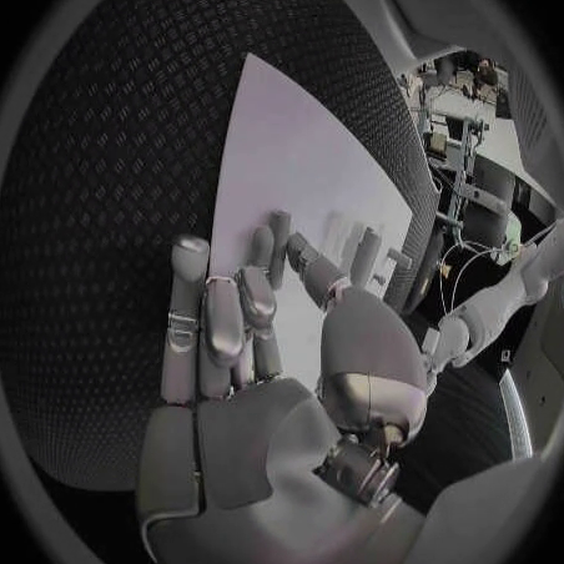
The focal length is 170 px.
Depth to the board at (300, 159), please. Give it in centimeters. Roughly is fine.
12 centimeters

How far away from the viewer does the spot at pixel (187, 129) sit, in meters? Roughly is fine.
0.07 meters

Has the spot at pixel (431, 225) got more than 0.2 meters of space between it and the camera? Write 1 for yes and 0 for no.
1

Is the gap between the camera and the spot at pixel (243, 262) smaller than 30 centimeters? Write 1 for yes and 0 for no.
1

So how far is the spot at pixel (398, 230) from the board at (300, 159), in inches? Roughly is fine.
10 inches

